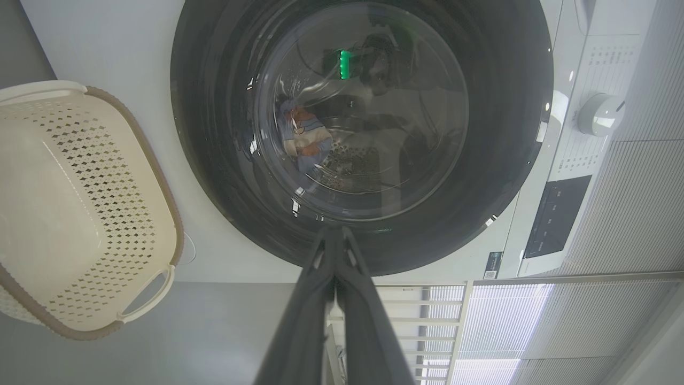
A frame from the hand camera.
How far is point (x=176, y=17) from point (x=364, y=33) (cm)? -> ~23.7cm.
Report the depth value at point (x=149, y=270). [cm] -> ~42.2cm.
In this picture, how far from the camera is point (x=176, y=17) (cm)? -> ~31.5cm.
